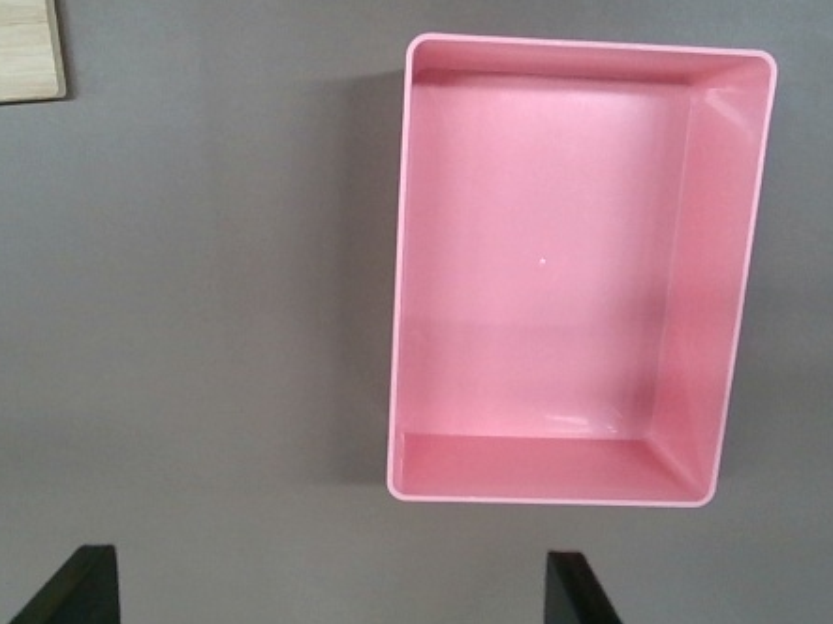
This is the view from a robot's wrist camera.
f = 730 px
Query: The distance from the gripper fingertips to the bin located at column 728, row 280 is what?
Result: Around 427 mm to the bin located at column 728, row 280.
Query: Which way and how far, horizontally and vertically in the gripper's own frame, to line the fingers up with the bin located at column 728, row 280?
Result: Go 252 mm right and 33 mm up.
